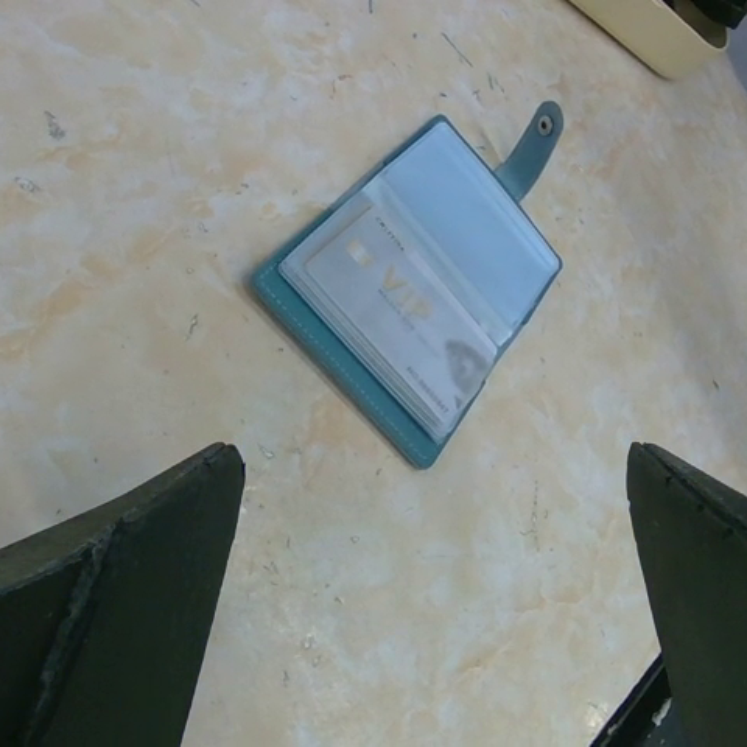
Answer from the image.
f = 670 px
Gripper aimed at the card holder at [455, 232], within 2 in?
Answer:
No
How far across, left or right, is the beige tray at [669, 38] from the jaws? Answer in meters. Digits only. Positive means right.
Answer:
+0.168
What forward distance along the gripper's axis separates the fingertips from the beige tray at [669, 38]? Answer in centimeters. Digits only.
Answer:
40.4
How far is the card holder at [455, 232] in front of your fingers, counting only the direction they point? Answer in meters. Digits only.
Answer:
0.174
